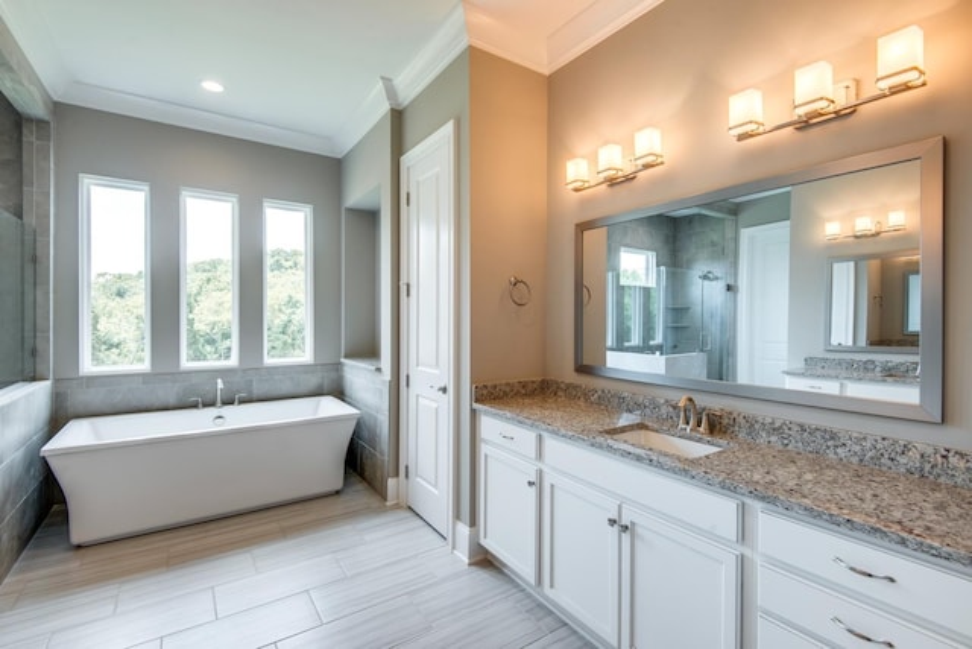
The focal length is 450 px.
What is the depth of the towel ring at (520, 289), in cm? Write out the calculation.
Edge pixels: (518, 276), (518, 307)
Actual span ≈ 18.0 cm
Apparent span = 307 − 276 = 31 px
Distance = focal length × actual span / apparent span = 450 × 18.0 / 31 = 261.3 cm
